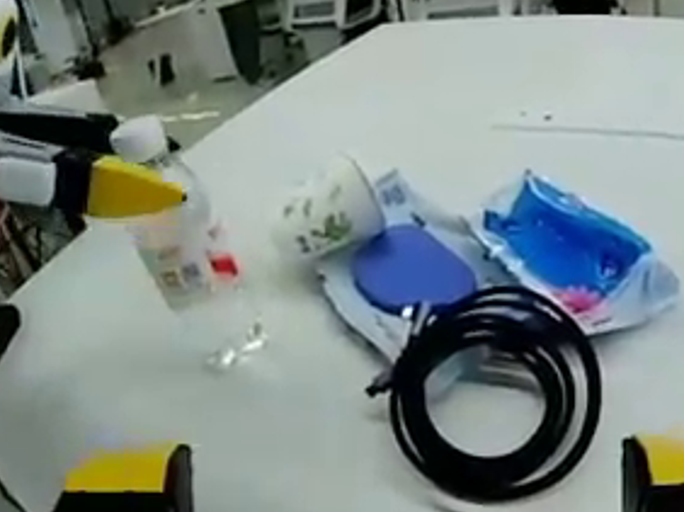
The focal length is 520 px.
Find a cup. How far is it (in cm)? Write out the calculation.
Location: (333, 209)
Edge pixels: (275, 236), (373, 187)
Apparent size = √((373 - 275)² + (236 - 187)²) = 110 px
Physical size ≈ 8.1 cm
Depth = focal length · physical size / apparent size = 520 · 8.1 / 110 = 38.3 cm
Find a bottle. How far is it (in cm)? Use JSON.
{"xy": [183, 241], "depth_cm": 28.1}
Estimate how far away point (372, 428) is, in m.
0.279
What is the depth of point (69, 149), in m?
0.217
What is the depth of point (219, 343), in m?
0.338
